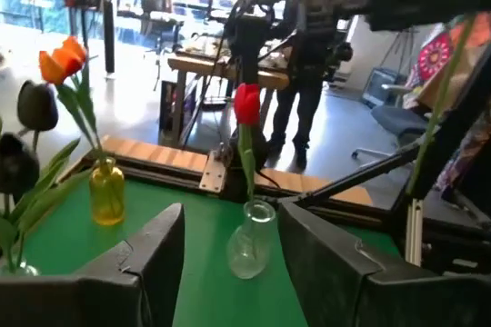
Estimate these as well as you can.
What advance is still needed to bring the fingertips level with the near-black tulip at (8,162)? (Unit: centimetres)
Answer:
7.3 cm
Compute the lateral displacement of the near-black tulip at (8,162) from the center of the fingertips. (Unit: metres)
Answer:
left by 0.132 m
